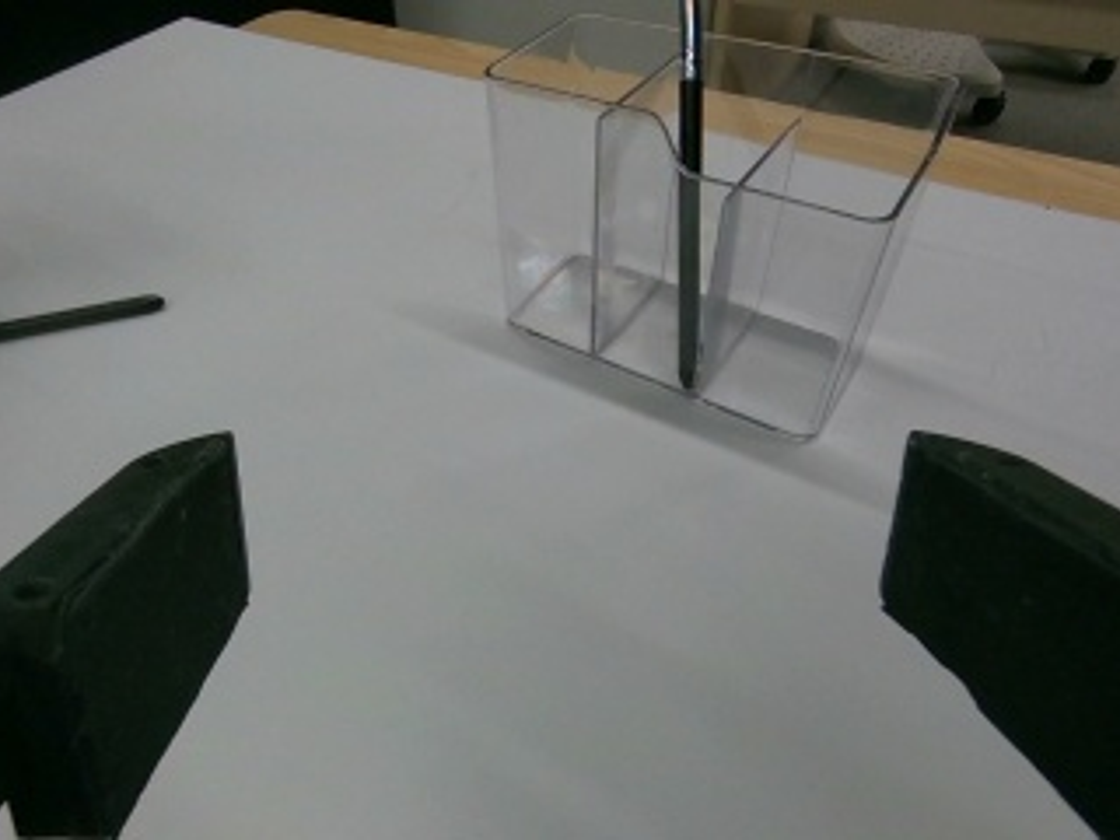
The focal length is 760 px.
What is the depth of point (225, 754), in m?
0.195
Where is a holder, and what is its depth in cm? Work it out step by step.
Location: (824, 124)
Endpoints: (490, 114), (890, 265)
Size in the image = sqrt((890 - 490)^2 + (265 - 114)^2) = 428 px
Actual size: about 12.6 cm
Depth = focal length * actual size / size in the image = 760 * 12.6 / 428 = 22.4 cm
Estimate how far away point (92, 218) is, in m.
0.391
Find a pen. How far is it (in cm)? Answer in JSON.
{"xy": [145, 306], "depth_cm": 32.9}
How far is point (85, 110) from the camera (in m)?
0.487
